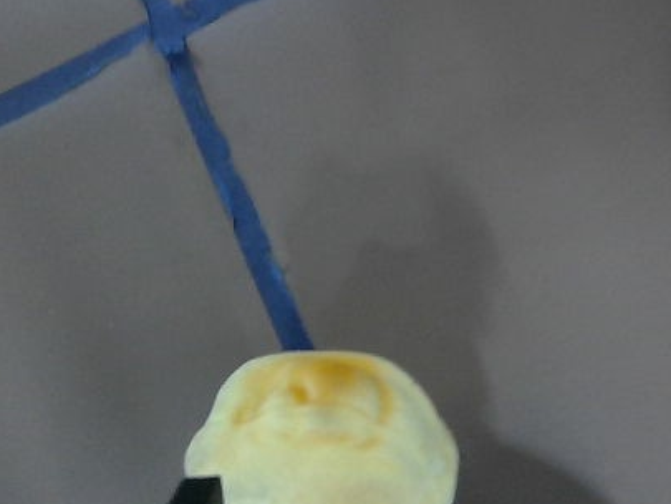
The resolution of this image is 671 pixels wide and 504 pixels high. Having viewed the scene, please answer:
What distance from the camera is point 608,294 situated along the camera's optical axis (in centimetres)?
23.7

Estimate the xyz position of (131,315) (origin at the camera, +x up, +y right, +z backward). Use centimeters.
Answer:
(-2.1, -6.9, -27.0)

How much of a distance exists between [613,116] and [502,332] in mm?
77

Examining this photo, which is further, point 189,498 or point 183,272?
point 183,272

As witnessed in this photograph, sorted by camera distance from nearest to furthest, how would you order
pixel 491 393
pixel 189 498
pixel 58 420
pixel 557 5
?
1. pixel 189 498
2. pixel 557 5
3. pixel 491 393
4. pixel 58 420

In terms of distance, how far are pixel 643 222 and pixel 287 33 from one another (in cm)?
12.8

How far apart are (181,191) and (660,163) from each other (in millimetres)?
155

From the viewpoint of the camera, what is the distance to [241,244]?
0.258 m

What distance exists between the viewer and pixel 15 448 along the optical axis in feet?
0.938

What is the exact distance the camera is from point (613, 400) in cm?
24.1

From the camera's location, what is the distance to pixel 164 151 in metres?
0.259

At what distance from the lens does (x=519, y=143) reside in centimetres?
23.5

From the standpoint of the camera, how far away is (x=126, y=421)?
276 mm

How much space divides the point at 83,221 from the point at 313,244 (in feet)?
0.262

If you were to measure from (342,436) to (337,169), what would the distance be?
8.8 cm

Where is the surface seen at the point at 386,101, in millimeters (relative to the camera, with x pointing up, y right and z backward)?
(48, 16, -241)

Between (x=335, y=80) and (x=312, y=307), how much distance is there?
0.075 metres

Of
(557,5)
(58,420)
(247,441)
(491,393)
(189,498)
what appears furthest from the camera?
(58,420)

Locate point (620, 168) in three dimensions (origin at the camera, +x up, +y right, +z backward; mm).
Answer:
(26, 88, -230)

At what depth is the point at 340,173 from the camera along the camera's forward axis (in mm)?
248

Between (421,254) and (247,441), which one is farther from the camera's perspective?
(421,254)

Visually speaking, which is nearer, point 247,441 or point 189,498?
point 189,498

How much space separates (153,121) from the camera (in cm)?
25.8
